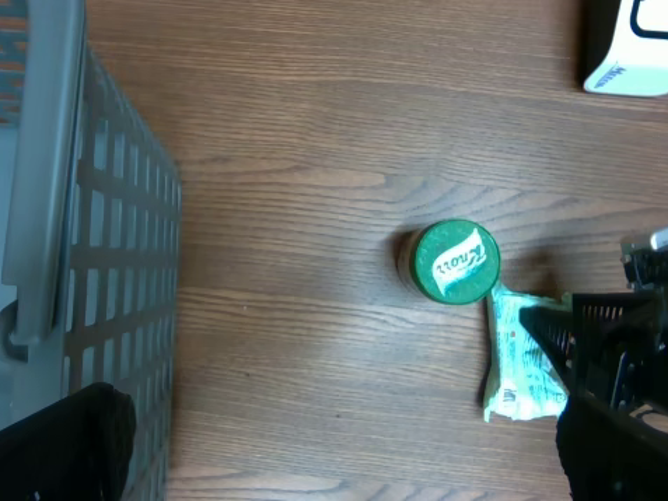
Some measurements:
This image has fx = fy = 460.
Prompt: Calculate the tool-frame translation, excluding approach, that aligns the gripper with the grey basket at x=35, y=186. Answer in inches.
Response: 3.9 inches left; 1.0 inches up.

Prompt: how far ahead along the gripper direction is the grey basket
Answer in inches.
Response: 2.8 inches.

